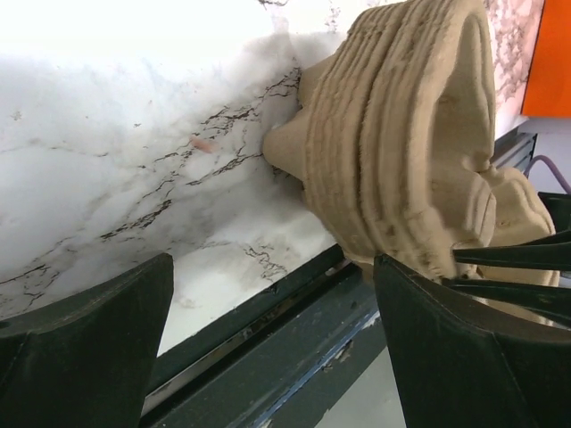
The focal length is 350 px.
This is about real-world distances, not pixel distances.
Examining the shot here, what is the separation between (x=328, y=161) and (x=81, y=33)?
9.2 cm

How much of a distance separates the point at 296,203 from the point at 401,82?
0.106 metres

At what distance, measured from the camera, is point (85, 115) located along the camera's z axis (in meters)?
0.117

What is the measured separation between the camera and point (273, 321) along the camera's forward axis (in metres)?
0.235

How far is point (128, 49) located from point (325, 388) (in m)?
0.276

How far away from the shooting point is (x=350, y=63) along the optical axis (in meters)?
0.133

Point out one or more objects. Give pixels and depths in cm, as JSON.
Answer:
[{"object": "ribbed carrier", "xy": [401, 151], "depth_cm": 11.1}]

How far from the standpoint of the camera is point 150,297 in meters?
0.123

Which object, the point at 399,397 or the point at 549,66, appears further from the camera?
the point at 549,66

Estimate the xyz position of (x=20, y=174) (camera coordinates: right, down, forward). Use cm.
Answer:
(-8.4, -1.4, 10.8)

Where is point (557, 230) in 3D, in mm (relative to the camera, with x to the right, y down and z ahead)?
(283, 13, 362)

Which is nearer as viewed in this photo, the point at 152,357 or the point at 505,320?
the point at 505,320

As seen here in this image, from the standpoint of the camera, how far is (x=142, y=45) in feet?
0.407

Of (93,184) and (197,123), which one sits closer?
(93,184)

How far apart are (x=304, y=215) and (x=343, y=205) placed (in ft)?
0.271

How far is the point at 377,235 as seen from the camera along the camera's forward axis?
0.443ft

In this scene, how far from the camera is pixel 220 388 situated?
20.4 cm

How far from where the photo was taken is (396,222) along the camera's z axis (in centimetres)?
12.4
